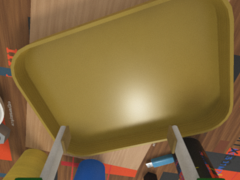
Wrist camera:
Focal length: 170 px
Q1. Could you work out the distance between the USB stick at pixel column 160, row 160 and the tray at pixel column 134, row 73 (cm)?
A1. My estimate is 18.2 cm.

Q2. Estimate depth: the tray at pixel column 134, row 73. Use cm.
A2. The camera is 23.6 cm from the tray at pixel column 134, row 73.

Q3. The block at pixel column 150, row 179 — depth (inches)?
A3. The depth is 13.1 in.

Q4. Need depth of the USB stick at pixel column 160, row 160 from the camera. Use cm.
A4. Maybe 31.7 cm.

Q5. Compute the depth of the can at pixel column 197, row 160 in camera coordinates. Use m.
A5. That's 0.254 m.

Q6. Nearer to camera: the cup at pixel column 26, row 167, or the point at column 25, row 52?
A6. The point at column 25, row 52, it seems.

